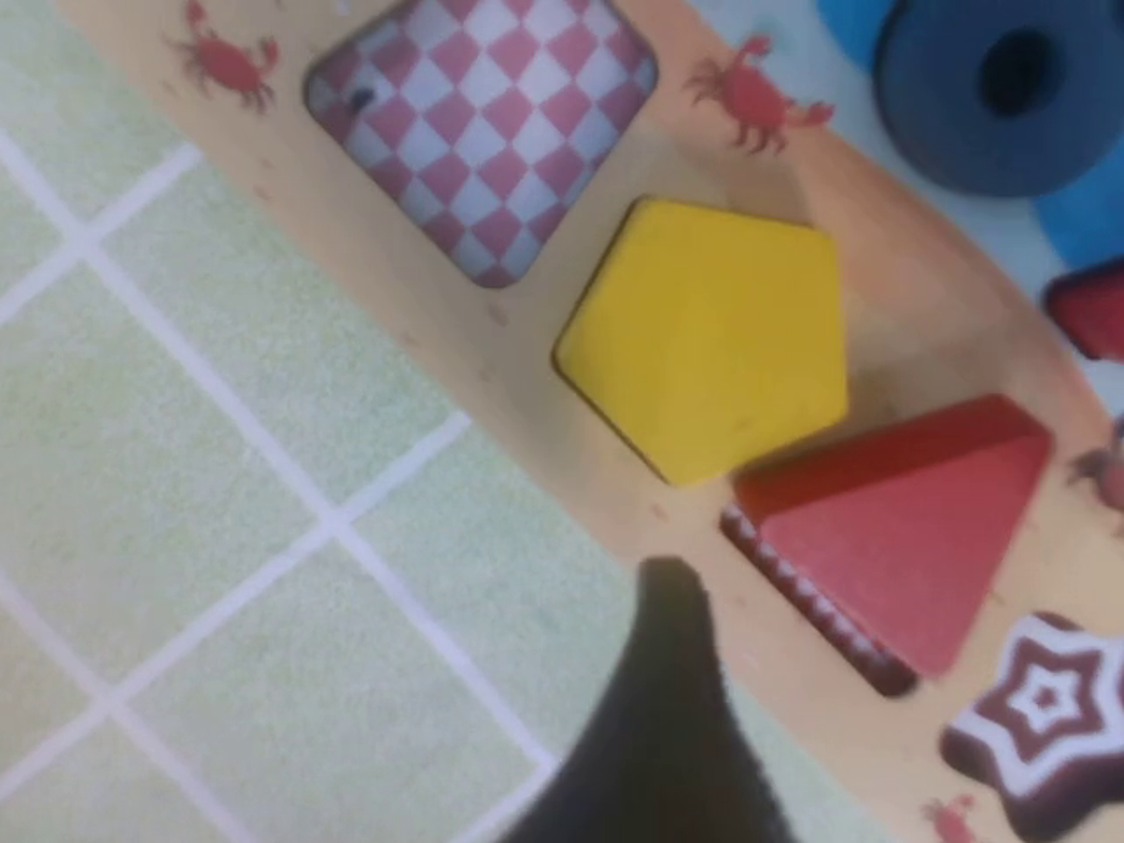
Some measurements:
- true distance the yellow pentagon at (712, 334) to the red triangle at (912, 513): 3.5 centimetres
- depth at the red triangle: 13.7 centimetres
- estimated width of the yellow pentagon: 3.6 centimetres
